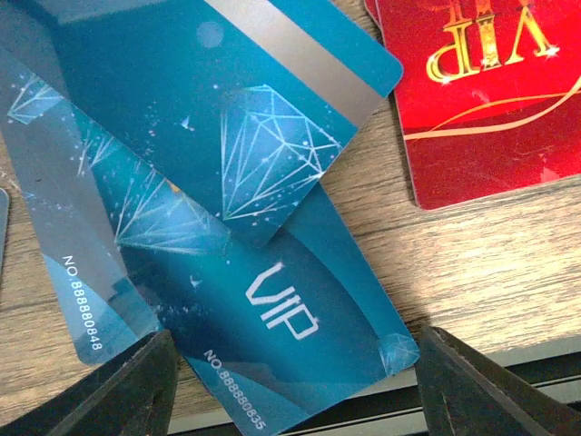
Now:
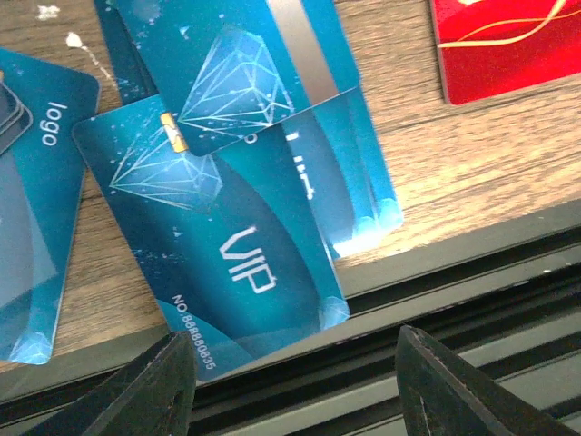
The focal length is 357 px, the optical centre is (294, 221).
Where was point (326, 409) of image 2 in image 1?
out of view
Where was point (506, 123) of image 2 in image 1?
[508, 229]
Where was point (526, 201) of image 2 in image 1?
[541, 326]
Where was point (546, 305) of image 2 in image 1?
out of view
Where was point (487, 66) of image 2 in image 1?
[476, 159]
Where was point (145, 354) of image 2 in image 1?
on the gripper
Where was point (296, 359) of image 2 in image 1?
out of view
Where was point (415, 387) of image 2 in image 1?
on the gripper
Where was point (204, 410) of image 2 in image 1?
out of view
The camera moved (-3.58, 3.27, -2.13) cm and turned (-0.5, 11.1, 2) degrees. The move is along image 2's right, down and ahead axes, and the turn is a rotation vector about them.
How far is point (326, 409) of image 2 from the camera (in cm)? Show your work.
Match in image 1: out of view, so can't triangulate
Depth by eye ≈ 12.5 cm
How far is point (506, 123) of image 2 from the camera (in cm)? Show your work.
Match in image 1: (508, 229)
Lens distortion: small
Without the rotation = (508, 229) rotated by (0.5, -11.1, -2) degrees = (423, 220)
Disparity in y = 220 − 123 = 97 px
Pixels from centre = 220 − 221 = -1 px
Depth = (focal length × move down − pixels from centre × move ahead) ÷ disparity = (357 × 3.27 − (-1) × (-2.13)) ÷ 97 = (1167.39 − 2.13) ÷ 97 = 1165.26 ÷ 97 = 12.0 cm
